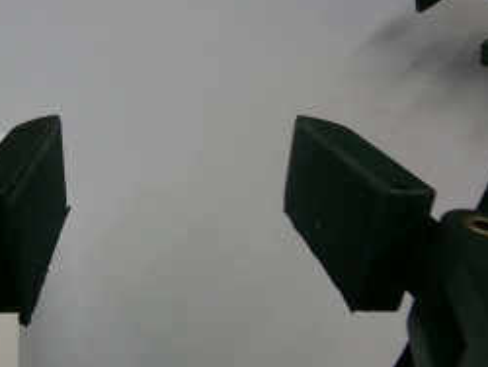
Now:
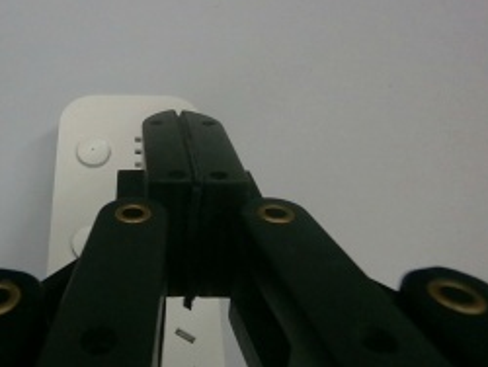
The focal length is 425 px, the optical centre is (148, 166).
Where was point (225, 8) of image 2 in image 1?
[68, 77]
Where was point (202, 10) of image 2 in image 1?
[48, 81]
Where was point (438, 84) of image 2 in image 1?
[236, 112]
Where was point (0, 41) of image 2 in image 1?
out of view
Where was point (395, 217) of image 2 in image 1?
[199, 208]
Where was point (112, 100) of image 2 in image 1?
out of view
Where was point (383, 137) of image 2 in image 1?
[191, 152]
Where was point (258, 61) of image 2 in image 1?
[92, 111]
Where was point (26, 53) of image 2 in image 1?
out of view
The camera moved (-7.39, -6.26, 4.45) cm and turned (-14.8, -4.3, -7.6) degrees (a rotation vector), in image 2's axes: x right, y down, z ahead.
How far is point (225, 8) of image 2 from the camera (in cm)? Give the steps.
Match in image 1: (68, 77)
Lens distortion: small
With the camera's turn undone = (68, 77) rotated by (14.8, 4.3, 7.6) degrees = (116, -54)
Parallax in x = 116 − 225 = -109 px
Pixels from centre = 116 − 148 = -32 px
Depth = (focal length × move right − pixels from centre × move ahead) ÷ parallax = (425 × (-7.39) − (-32) × 4.45) ÷ (-109) = (-3140.75 − (-142.4)) ÷ (-109) = -2998.35 ÷ (-109) = 27.5 cm
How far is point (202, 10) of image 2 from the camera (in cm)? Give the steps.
Match in image 1: (48, 81)
Lens distortion: small
With the camera's turn undone = (48, 81) rotated by (14.8, 4.3, 7.6) degrees = (94, -52)
Parallax in x = 94 − 202 = -108 px
Pixels from centre = 94 − 148 = -54 px
Depth = (focal length × move right − pixels from centre × move ahead) ÷ parallax = (425 × (-7.39) − (-54) × 4.45) ÷ (-108) = (-3140.75 − (-240.3)) ÷ (-108) = -2900.45 ÷ (-108) = 26.9 cm
